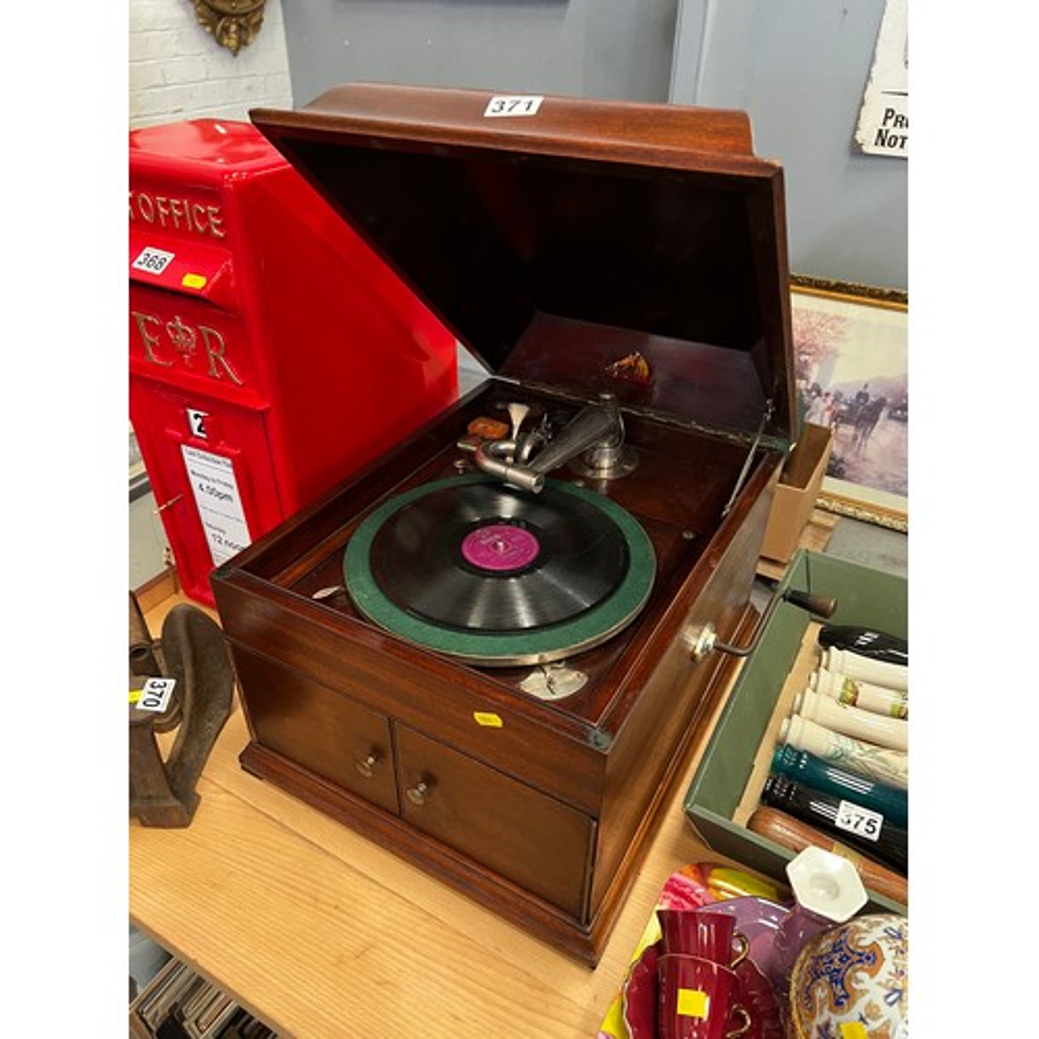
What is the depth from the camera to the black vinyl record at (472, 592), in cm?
99.4
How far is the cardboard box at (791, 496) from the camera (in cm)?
145.4
